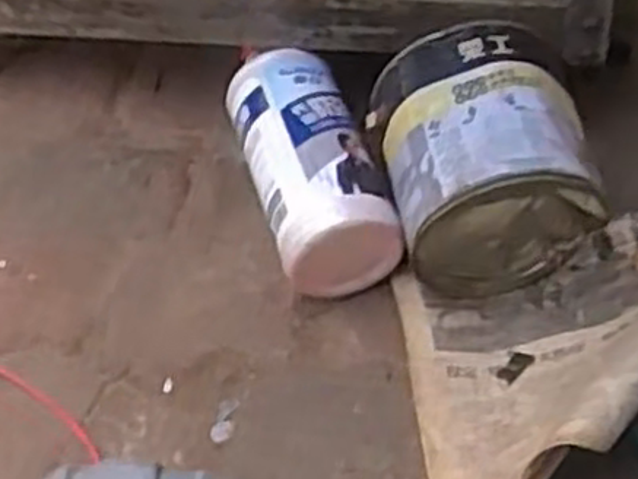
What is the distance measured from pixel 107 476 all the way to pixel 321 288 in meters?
0.268

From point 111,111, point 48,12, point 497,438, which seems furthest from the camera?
point 111,111

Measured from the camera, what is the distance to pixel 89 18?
2.873 feet

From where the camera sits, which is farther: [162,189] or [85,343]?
[162,189]

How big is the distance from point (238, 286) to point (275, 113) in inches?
5.66

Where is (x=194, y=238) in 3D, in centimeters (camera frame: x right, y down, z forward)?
(-10.4, -0.1, 85.7)

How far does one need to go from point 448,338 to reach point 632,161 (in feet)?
0.936

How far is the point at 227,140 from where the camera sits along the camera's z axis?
938 millimetres

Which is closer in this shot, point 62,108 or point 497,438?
point 497,438

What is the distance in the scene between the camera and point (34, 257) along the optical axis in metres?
0.858

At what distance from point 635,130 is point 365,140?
29.2 cm

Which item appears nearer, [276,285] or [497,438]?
[497,438]

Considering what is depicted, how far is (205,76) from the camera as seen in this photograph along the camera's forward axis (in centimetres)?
98.0

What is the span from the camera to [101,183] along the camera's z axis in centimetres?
91.1

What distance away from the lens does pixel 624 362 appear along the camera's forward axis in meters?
0.654

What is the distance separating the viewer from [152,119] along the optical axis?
0.961m

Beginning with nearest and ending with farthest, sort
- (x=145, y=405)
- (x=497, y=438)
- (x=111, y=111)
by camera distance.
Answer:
(x=497, y=438) < (x=145, y=405) < (x=111, y=111)

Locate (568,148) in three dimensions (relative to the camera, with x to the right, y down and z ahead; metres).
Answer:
(0.176, -0.064, 0.701)

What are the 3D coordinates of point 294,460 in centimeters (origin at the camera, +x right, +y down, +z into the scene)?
(-1.7, 15.6, 71.4)

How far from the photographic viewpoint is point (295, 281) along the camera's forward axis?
2.557ft

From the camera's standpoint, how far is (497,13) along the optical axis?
2.559ft

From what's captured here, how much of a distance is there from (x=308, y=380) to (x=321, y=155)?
17.3cm

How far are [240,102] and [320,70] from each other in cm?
7.3
